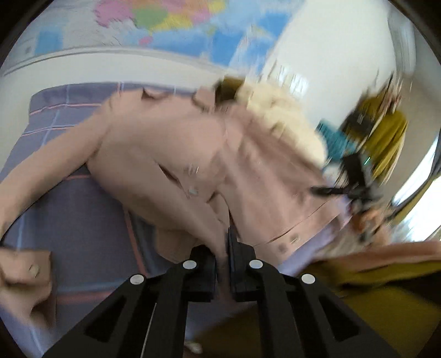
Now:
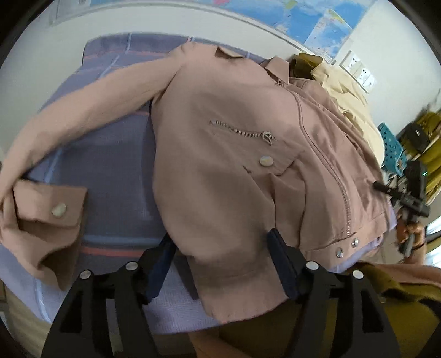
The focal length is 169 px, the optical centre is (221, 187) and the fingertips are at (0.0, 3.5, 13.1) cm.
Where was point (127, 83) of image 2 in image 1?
[66, 146]
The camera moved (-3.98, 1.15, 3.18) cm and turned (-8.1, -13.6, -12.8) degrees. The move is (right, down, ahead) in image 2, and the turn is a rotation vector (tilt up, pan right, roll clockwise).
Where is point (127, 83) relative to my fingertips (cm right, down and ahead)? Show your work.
Match in image 1: (66, 146)
Lens distortion: too large to triangulate
Depth ≈ 13.7 cm
Right of the camera ≈ -10.4 cm
Down from the camera ≈ -11.6 cm
From the fingertips = (right, down, depth) - fingertips = (-10.4, -11.6, 13.7) - (0.0, 3.5, 13.1) = (-10.4, -15.1, 0.6) cm
Between the fingers? no
